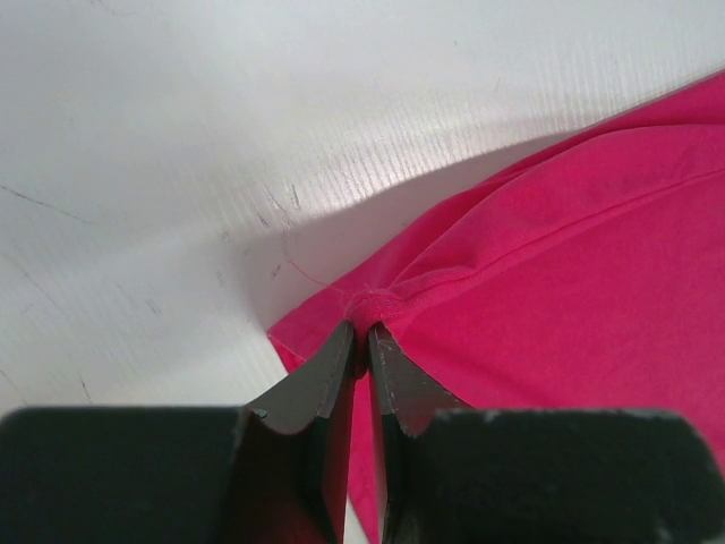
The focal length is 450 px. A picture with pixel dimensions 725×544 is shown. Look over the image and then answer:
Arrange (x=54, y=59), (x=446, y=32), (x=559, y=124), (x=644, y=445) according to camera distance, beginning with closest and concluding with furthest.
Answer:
(x=644, y=445), (x=54, y=59), (x=446, y=32), (x=559, y=124)

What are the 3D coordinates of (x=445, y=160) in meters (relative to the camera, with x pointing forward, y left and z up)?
(0.242, -0.044, 0.065)

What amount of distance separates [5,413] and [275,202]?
6.78 inches

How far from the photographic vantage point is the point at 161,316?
8.97 inches

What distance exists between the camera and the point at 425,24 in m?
0.22

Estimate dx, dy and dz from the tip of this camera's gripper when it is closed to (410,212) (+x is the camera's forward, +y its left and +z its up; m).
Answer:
(0.095, -0.027, 0.054)

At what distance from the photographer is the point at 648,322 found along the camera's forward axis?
306 millimetres

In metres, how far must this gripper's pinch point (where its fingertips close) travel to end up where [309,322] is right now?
0.10

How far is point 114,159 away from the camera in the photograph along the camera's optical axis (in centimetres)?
20.4

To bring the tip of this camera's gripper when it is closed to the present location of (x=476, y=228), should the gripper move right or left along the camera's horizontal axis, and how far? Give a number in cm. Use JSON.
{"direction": "right", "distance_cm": 5.8}

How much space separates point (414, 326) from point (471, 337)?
0.04 meters

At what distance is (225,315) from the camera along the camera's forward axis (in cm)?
23.6

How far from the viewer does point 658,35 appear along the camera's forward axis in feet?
0.83

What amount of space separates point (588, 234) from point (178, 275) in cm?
24.0

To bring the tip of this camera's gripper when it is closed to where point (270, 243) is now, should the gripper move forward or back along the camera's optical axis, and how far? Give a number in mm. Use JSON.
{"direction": "forward", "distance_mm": 82}

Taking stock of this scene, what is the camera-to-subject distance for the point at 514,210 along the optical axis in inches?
9.21

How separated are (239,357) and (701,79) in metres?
0.32

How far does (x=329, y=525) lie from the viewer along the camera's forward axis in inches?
3.37

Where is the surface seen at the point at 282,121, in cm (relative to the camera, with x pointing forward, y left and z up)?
(21.7, 4.1, 7.7)

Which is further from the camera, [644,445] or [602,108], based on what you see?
[602,108]

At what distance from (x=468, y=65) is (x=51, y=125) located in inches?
7.93

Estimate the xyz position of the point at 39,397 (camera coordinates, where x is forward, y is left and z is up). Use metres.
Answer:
(0.224, 0.166, -0.060)

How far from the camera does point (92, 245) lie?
212 mm

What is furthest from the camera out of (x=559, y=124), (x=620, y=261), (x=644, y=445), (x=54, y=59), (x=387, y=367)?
(x=620, y=261)

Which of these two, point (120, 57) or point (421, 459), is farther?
point (120, 57)

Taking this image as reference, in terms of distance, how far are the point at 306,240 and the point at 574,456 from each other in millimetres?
212

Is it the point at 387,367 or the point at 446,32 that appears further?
the point at 446,32
